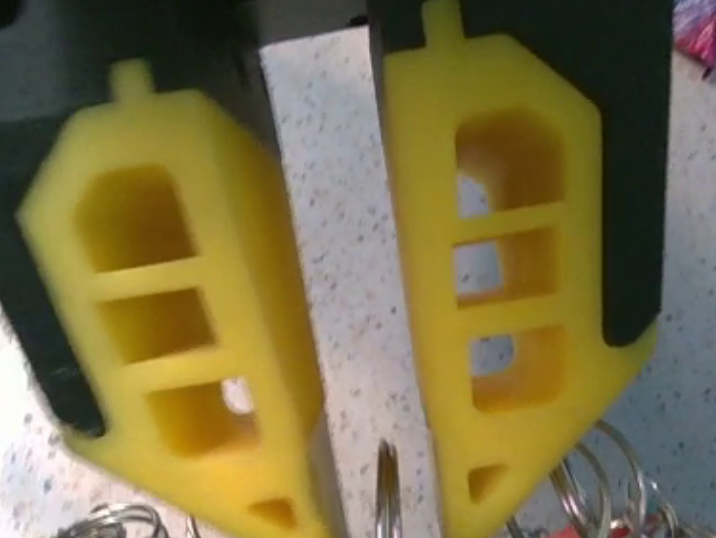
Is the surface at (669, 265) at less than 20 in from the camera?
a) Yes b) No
a
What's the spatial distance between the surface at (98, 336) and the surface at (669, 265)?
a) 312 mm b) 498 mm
a
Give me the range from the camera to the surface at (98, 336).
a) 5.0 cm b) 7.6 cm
b
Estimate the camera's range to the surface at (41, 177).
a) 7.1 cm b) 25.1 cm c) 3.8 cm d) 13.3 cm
a
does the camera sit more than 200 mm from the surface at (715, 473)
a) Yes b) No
a
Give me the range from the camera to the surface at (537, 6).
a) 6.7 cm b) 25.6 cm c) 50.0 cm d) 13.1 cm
a
